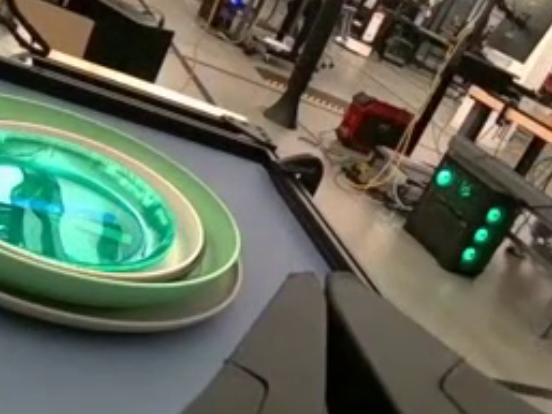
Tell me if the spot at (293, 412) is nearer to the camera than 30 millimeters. Nope
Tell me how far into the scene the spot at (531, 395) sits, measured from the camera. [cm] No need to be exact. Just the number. 288
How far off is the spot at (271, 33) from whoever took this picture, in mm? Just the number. 5304
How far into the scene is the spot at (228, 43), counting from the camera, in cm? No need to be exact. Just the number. 524
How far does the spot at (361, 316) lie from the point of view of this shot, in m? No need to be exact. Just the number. 0.09
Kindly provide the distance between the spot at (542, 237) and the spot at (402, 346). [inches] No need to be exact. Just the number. 176
